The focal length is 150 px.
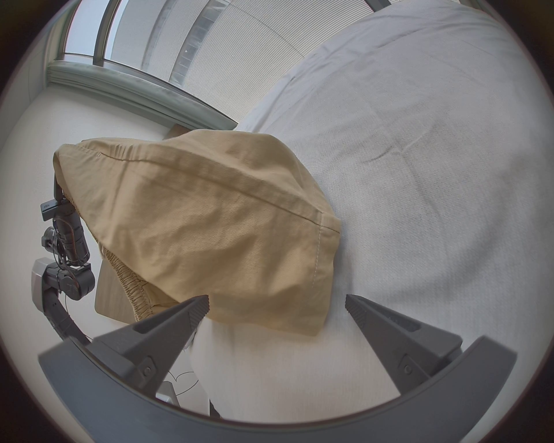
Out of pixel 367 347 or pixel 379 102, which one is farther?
pixel 379 102

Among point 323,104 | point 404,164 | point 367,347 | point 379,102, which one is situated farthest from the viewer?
point 323,104

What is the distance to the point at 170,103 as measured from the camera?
0.80 metres

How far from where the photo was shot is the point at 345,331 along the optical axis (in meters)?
0.10

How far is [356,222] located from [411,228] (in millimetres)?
50

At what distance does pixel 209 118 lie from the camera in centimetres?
99.5

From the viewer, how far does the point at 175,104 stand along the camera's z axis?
820 mm

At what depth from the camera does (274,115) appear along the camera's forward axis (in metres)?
0.43

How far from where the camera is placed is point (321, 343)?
0.375ft

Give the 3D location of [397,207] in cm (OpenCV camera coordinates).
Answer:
(10.2, -1.2, 10.5)

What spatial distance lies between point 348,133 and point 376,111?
0.160ft

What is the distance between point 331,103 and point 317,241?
0.27 m

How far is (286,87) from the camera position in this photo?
0.48 metres

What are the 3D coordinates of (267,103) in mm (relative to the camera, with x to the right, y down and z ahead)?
(-46, -576, 613)

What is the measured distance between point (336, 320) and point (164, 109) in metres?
1.56

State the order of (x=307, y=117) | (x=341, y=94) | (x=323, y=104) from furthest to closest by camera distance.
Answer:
(x=307, y=117) → (x=323, y=104) → (x=341, y=94)

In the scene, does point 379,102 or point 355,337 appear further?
point 379,102

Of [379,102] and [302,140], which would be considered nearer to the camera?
[379,102]

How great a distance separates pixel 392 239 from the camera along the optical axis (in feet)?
0.33

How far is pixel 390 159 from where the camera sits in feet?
0.39

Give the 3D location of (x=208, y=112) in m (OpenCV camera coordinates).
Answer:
(-0.542, -0.865, 0.963)

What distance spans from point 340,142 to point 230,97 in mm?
1272

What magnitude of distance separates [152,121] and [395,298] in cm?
176.0
